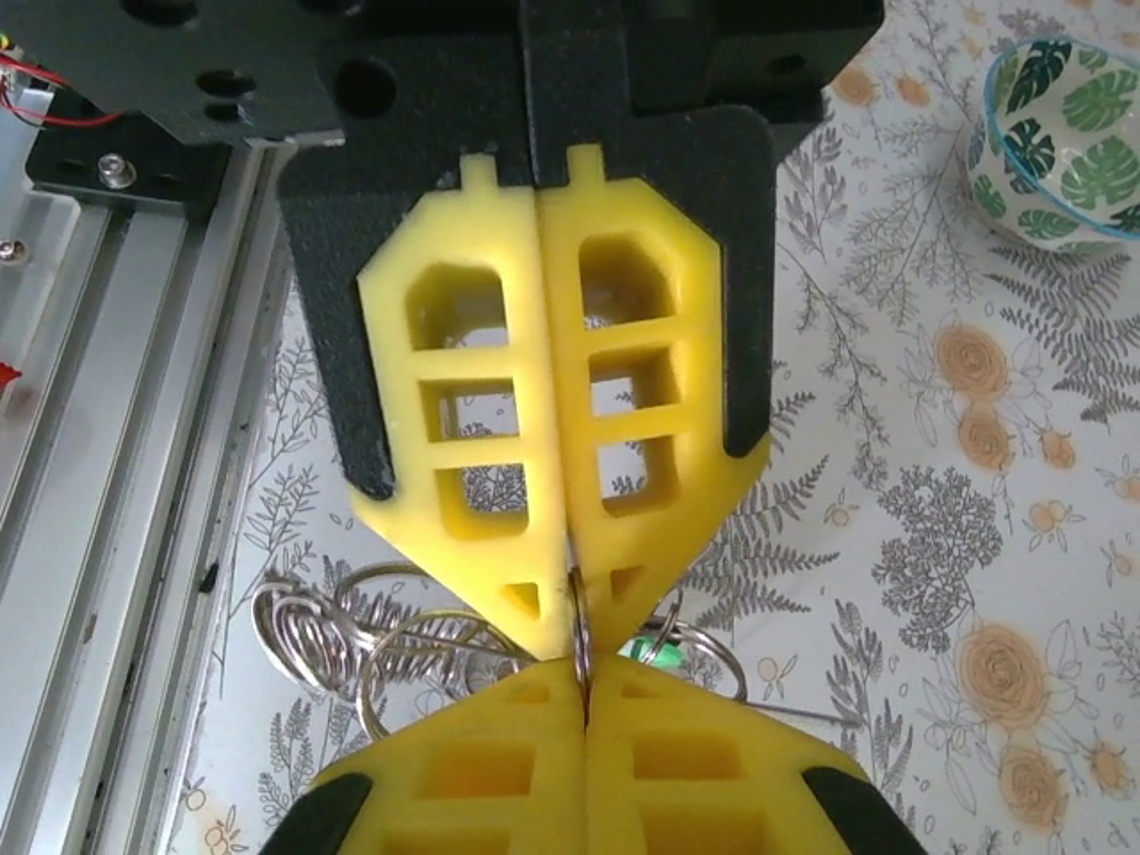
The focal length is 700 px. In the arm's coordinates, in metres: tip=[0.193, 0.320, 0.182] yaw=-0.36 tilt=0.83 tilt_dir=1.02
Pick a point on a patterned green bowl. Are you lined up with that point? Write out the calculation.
Patterned green bowl: pixel (1055, 141)
Where the gripper would land, going straight down: (481, 699)
Offset right in the picture ~ 0.306 m
Offset up in the picture ~ 0.286 m
Picture right, in the arm's axes = (cos(yaw), sin(yaw)) = (cos(-0.36), sin(-0.36)) = (0.936, -0.352)
Picture up, in the arm's axes = (-sin(yaw), cos(yaw)) = (0.352, 0.936)
Move = offset right * picture right + offset up * picture up = 0.306 * (0.936, -0.352) + 0.286 * (0.352, 0.936) = (0.387, 0.160) m
Goal = tip + move = (0.193, 0.320) + (0.387, 0.160) = (0.580, 0.480) m
Length of the move = sqrt(0.387**2 + 0.160**2) = 0.419 m
Lined up (within 0.02 m)? 0.419 >= 0.02, so no
